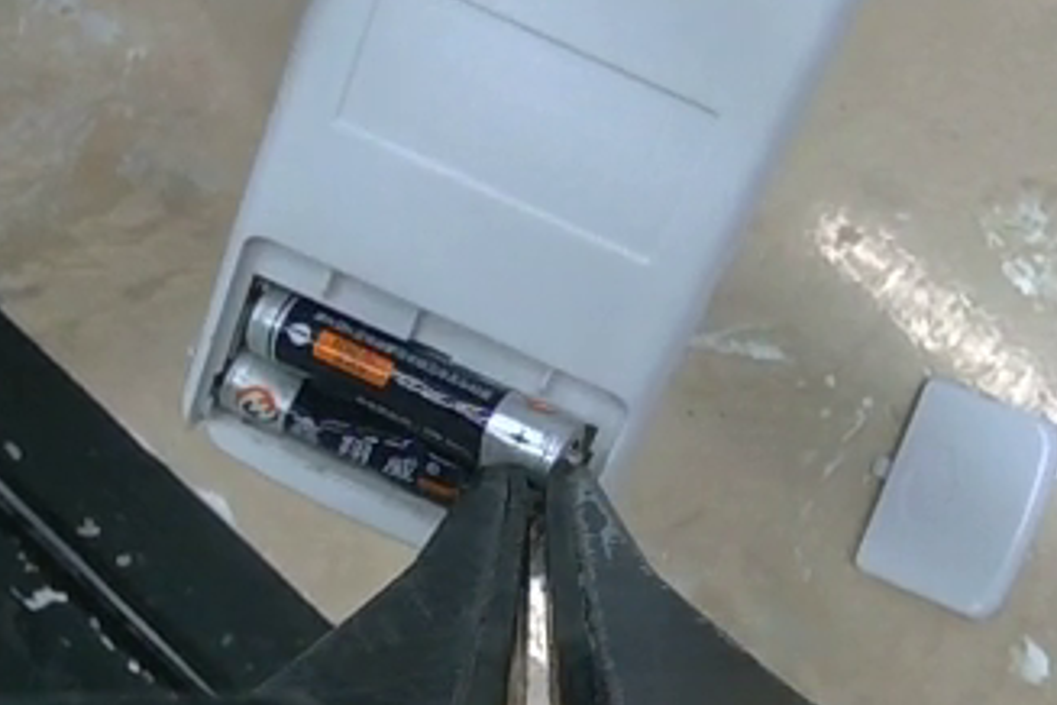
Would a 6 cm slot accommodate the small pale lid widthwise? yes
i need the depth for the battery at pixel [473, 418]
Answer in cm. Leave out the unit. 14.0
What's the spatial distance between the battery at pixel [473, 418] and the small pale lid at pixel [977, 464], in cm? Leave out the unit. 19.1
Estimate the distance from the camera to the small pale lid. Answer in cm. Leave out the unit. 29.6
